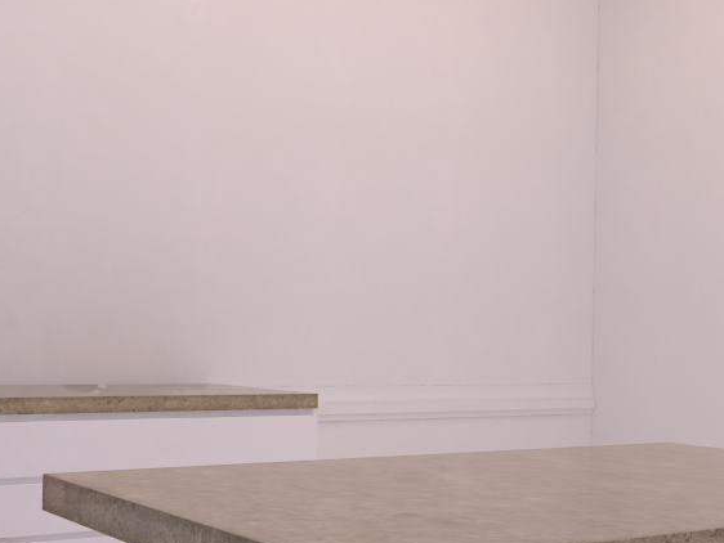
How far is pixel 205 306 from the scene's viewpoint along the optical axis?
4.06 meters

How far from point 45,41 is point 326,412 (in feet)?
5.52

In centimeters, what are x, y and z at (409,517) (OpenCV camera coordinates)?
(5, 24, 112)

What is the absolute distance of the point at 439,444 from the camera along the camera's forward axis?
15.4 ft

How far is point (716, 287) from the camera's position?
4717mm

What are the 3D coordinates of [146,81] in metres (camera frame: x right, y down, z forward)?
(-0.75, -0.66, 3.96)

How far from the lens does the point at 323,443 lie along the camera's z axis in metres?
4.34

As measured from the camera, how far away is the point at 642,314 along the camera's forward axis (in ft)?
16.4

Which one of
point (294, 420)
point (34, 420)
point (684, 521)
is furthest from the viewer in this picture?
point (294, 420)

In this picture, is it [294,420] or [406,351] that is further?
[406,351]

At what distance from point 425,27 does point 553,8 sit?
0.75m

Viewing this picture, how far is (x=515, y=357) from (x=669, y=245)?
0.79 metres

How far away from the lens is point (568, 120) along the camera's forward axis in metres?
5.18

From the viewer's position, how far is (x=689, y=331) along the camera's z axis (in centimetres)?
481

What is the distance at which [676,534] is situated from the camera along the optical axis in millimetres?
1080

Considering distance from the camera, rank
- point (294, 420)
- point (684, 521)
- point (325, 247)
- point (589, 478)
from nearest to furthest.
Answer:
1. point (684, 521)
2. point (589, 478)
3. point (294, 420)
4. point (325, 247)

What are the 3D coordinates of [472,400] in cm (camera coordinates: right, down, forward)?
(46, 54, 477)

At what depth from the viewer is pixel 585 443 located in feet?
17.0

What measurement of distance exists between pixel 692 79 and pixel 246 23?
1.92m

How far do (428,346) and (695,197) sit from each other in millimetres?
1272

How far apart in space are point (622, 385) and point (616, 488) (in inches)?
149

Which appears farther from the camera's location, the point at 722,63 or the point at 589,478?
the point at 722,63

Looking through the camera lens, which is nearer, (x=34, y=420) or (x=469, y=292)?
(x=34, y=420)
